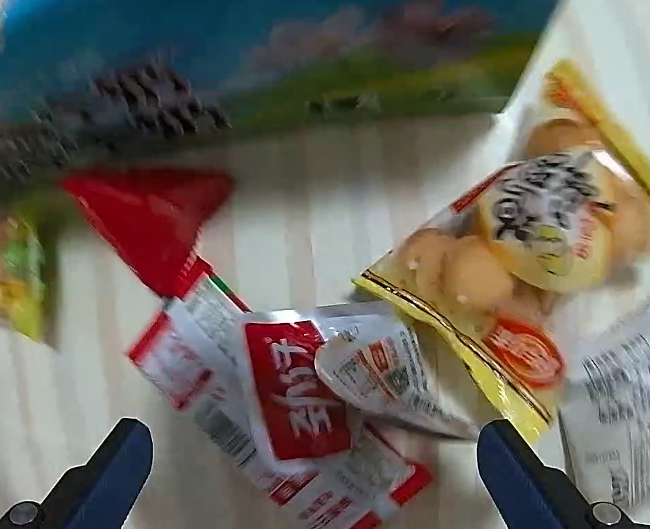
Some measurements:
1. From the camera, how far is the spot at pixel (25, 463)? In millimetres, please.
That's 176 mm.
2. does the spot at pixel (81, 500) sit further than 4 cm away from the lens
Yep
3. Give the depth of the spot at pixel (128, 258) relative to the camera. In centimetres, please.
Maybe 15.7 cm.
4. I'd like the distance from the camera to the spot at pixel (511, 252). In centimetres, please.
Maybe 11.7 cm.
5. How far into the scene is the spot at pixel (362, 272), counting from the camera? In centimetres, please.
Its depth is about 15.0 cm.
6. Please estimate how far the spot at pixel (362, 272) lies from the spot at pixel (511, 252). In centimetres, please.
About 5.4 cm.
